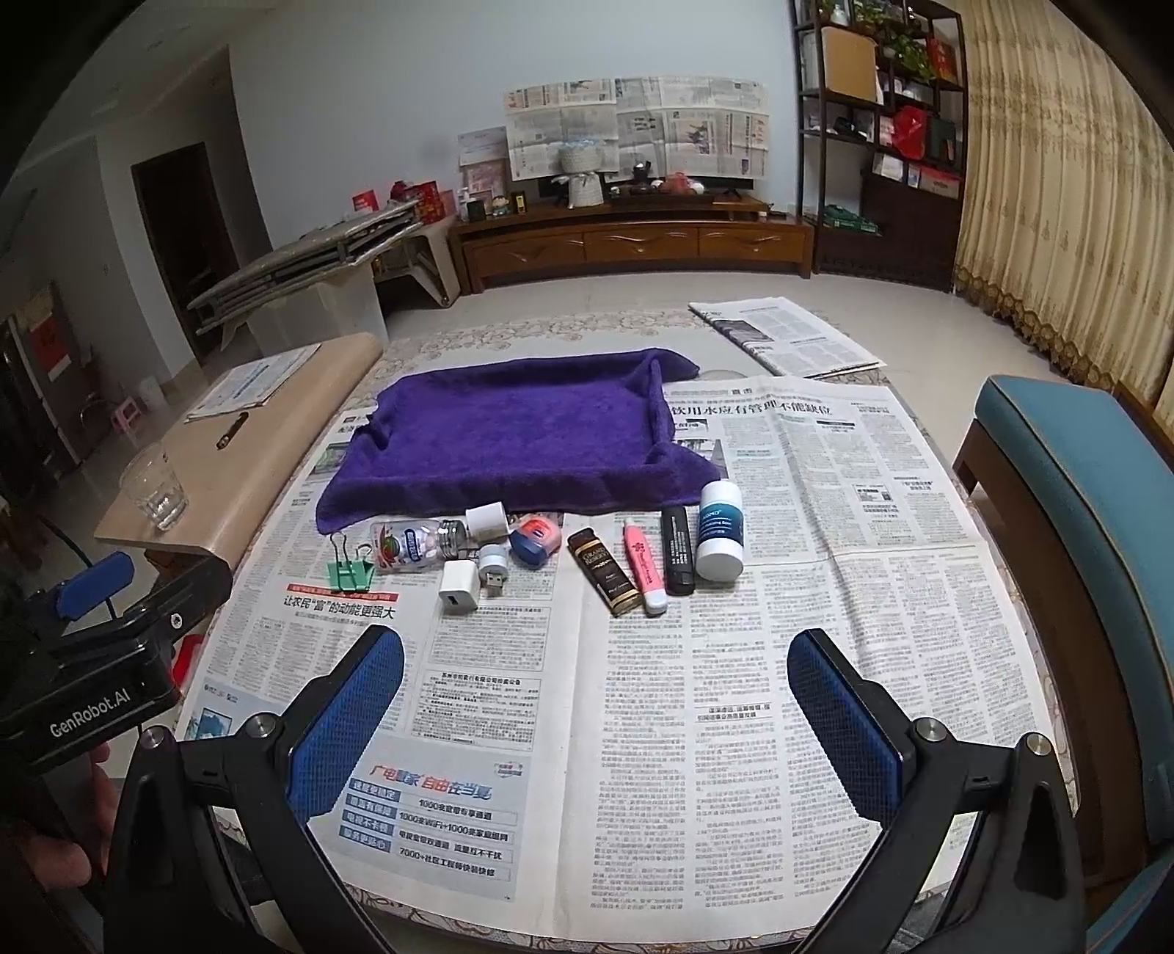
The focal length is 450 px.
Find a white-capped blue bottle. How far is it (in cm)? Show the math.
Position in the image: (719, 525)
Endpoints: (698, 531), (743, 531)
Span in the image = 743 − 698 = 45 px
Actual span ≈ 3.4 cm
Distance = focal length × actual span / span in the image = 450 × 3.4 / 45 = 34.0 cm
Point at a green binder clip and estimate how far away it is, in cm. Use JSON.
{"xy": [348, 574], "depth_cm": 35.3}
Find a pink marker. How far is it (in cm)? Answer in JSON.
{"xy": [642, 561], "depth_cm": 33.8}
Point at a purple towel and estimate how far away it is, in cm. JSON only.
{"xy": [577, 435], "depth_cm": 46.6}
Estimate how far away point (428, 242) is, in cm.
184.3
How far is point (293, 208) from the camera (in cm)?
199.5
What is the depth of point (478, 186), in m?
2.03
